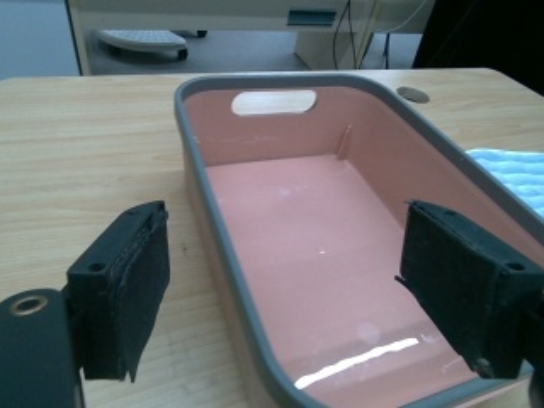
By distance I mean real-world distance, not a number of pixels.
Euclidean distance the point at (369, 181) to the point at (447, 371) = 18 cm
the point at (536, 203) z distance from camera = 37 cm
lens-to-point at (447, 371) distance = 24 cm
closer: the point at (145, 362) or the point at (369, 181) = The point at (145, 362)
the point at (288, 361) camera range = 23 cm
